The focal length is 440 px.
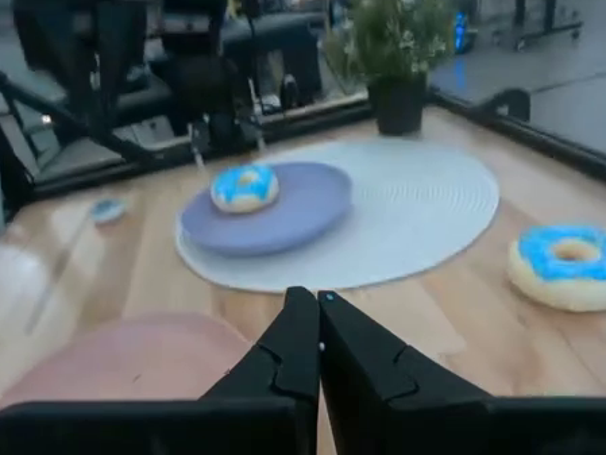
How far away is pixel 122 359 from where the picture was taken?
0.333 m

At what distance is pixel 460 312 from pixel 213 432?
326 mm

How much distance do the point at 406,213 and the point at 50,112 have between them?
22.29 inches

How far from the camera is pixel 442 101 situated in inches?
29.50

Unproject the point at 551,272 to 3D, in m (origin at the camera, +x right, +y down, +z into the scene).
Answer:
(0.170, 0.031, 0.311)

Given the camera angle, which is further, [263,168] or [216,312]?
[263,168]

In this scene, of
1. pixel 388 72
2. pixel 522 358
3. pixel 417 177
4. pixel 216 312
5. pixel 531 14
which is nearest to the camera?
pixel 522 358

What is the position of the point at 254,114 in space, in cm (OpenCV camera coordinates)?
(-8.9, -20.4, 78.7)

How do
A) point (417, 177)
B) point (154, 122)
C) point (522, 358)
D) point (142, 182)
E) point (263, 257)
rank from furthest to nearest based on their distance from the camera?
point (154, 122), point (142, 182), point (417, 177), point (263, 257), point (522, 358)

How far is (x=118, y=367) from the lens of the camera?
0.328 metres

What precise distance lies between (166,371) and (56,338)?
0.142 metres

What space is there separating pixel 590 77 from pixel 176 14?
3.215 metres

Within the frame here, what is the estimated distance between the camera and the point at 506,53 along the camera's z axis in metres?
3.364

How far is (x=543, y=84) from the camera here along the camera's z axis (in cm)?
274.9

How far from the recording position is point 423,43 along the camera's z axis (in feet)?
1.945

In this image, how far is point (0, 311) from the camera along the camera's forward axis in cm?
43.7

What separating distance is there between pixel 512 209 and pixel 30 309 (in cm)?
49.6

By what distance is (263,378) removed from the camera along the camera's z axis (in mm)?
63

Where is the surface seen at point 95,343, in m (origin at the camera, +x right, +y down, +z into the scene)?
(-0.167, 0.093, 0.338)

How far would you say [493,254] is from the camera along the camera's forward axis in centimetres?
38.6

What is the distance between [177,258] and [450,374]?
0.434 meters

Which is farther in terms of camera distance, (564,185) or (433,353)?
(564,185)

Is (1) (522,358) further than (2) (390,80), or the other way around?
(2) (390,80)
